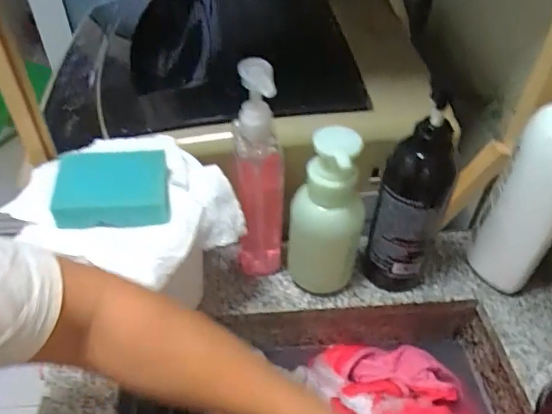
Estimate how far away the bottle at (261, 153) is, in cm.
49.5
